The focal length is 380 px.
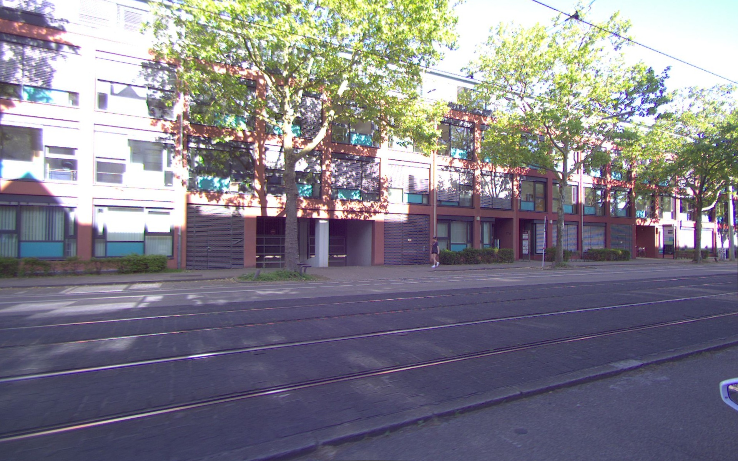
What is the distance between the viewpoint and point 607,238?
3370 cm

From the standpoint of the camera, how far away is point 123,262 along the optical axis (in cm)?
1586

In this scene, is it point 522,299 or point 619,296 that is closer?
point 522,299

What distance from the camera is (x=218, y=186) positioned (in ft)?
63.7

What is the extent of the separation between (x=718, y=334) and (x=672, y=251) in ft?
123

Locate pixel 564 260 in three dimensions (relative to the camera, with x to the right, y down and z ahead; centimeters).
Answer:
(1199, 161, 2360)

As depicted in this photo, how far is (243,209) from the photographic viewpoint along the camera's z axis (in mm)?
19845

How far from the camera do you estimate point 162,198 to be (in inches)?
711

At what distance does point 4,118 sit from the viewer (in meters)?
15.6

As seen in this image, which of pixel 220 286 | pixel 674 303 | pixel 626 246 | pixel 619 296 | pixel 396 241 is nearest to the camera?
pixel 674 303

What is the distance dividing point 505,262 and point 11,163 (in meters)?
25.5

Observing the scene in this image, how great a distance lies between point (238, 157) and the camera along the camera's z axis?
948 inches

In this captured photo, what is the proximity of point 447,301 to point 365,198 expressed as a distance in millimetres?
15133

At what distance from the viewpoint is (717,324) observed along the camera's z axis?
625cm

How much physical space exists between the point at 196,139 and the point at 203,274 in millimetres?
7138

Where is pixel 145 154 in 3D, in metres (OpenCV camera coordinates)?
(-13.09, -4.37, 21.86)

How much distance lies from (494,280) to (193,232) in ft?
47.0

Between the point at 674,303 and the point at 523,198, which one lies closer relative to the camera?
the point at 674,303

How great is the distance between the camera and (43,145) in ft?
53.3

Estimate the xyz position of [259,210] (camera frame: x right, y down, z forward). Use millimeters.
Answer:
(-5994, -1160, 20194)

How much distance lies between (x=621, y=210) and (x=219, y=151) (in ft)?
114

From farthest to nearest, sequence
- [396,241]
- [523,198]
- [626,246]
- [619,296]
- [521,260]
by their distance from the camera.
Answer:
1. [626,246]
2. [523,198]
3. [521,260]
4. [396,241]
5. [619,296]

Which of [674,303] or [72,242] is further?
[72,242]
